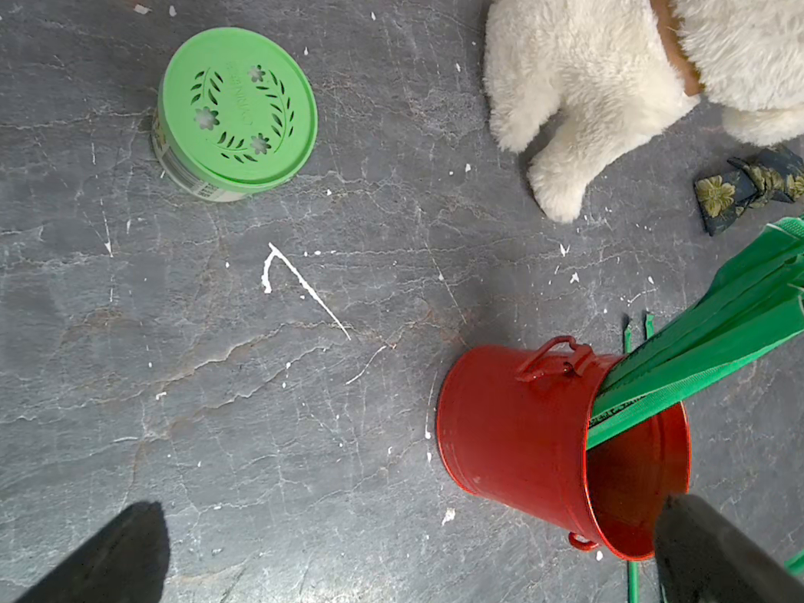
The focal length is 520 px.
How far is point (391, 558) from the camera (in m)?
0.299
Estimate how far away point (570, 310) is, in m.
0.412
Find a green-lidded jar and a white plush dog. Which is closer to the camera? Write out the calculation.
Green-lidded jar: at (239, 110), depth ~ 22.5 cm
White plush dog: at (771, 8), depth ~ 26.8 cm
Comparison: 22.5 < 26.8
Closer to the camera: green-lidded jar
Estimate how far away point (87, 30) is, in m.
0.238
